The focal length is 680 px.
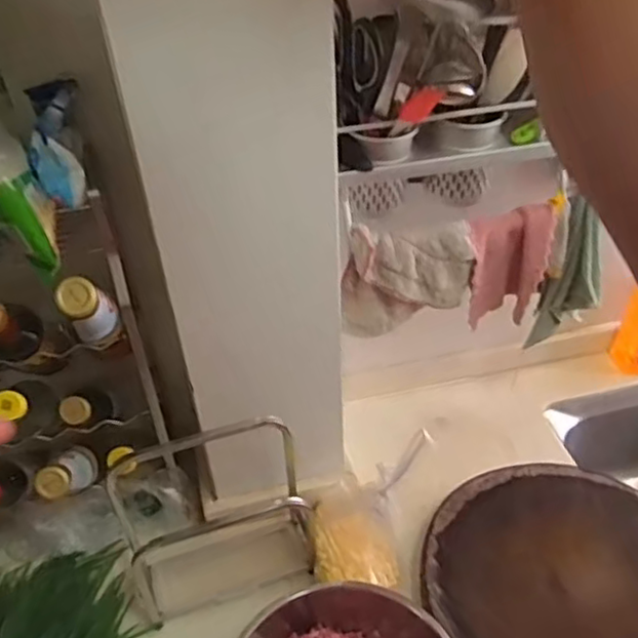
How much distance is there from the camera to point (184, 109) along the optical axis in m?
0.60

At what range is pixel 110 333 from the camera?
737 mm

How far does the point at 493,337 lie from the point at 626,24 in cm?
91.6

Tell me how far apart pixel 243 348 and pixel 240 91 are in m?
0.27

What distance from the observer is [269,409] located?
31.50 inches

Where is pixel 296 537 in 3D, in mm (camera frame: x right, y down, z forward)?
(-30, 302, 907)

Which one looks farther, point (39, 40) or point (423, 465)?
point (423, 465)

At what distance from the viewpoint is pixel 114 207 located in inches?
32.30

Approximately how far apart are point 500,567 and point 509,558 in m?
0.02

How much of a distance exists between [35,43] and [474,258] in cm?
51.8

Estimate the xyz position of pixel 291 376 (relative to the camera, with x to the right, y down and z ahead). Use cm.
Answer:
(-3.2, 7.0, 79.4)

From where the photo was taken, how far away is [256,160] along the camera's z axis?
649 millimetres

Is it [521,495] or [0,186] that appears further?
[521,495]

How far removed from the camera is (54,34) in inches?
27.69

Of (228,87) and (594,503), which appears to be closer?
(228,87)

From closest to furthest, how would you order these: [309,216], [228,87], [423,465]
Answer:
[228,87] < [309,216] < [423,465]

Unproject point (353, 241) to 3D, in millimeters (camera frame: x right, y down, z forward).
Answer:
(39, -84, 772)

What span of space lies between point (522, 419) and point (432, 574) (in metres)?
0.34

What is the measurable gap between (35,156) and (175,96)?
7.73 inches

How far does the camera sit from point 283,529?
0.92 m

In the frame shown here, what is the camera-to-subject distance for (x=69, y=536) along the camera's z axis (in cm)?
91.0

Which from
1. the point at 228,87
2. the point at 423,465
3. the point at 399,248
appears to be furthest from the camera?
the point at 423,465

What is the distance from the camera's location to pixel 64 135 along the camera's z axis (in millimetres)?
714
